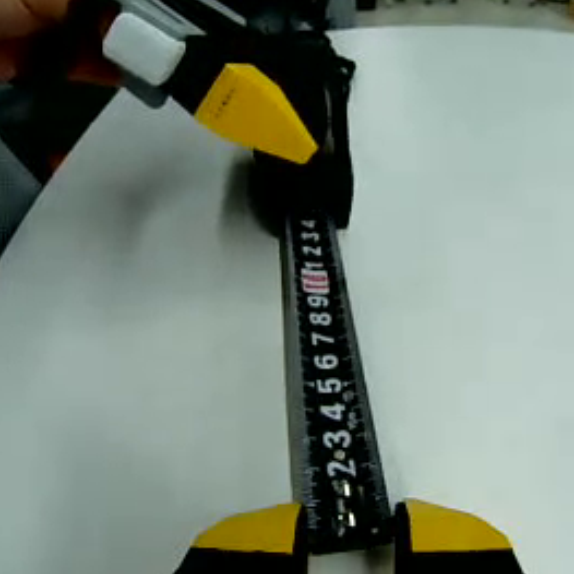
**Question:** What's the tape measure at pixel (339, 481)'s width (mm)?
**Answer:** 25

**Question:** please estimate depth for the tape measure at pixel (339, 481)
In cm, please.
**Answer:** 11.5

